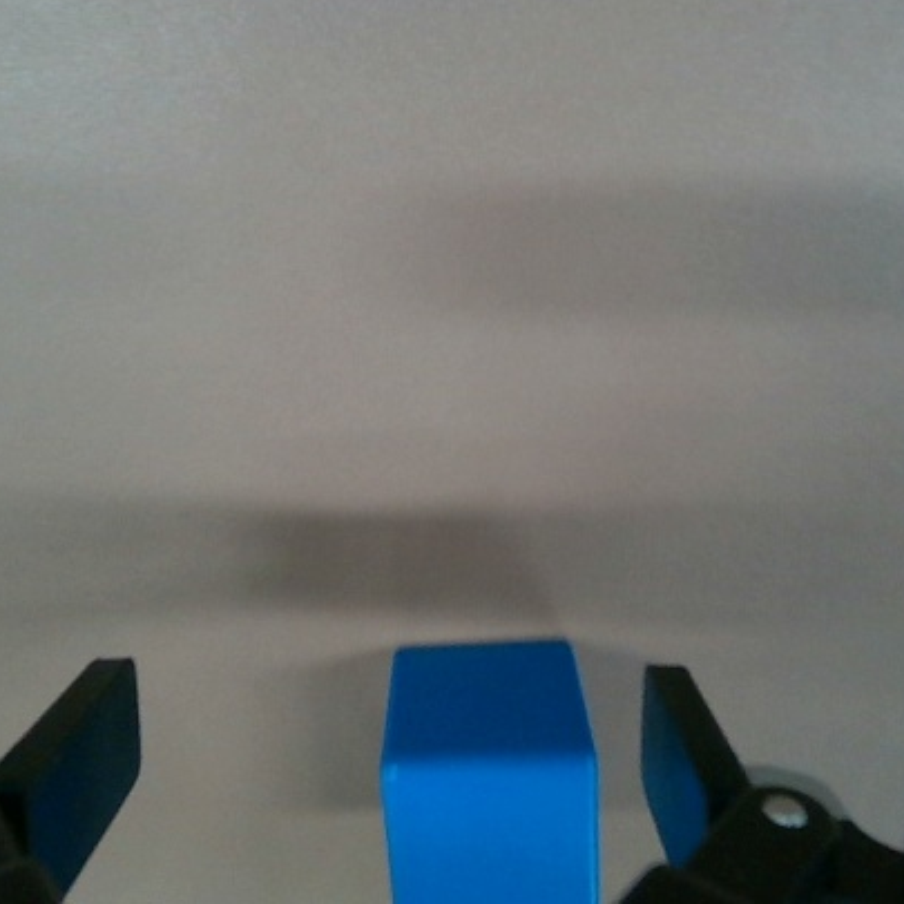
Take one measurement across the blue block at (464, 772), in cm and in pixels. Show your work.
Physical size ≈ 4.8 cm
Edges: (382, 772), (597, 772)
Apparent size = 597 - 382 = 215 px
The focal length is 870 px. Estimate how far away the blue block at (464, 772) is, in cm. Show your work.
Distance from the camera = focal length × physical size / apparent size = 870 × 4.8 / 215 = 19.4 cm
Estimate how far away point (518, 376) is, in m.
0.218
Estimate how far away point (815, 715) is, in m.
0.247
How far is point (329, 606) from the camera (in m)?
0.235
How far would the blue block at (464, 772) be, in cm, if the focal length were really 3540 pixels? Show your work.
Distance from the camera = focal length × physical size / apparent size = 3540 × 4.8 / 215 = 79.0 cm
